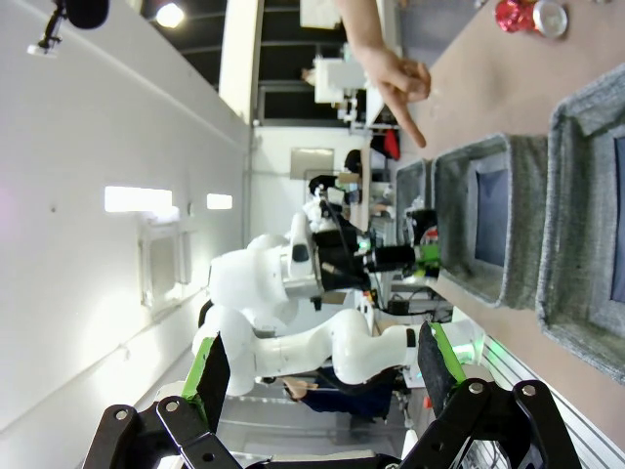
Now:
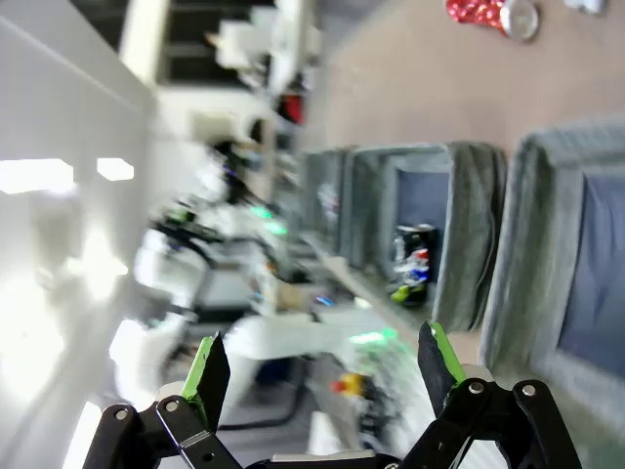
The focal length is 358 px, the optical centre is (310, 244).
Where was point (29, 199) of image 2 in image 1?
[134, 223]
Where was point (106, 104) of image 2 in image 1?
[208, 139]
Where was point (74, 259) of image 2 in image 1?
[180, 284]
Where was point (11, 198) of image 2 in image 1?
[114, 218]
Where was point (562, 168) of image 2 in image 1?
[595, 137]
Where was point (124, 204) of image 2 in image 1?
[226, 235]
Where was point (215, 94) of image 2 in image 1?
[313, 131]
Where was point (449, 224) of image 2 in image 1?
[511, 199]
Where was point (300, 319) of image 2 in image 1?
[392, 326]
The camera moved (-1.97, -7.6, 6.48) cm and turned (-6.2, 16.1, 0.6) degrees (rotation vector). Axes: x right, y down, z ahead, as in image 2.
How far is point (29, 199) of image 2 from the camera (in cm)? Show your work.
In image 1: (134, 223)
Lens distortion: too large to triangulate
Estimated depth ≈ 200.6 cm
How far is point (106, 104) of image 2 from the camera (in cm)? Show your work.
In image 1: (208, 139)
Lens distortion: too large to triangulate
Estimated depth ≈ 318.5 cm
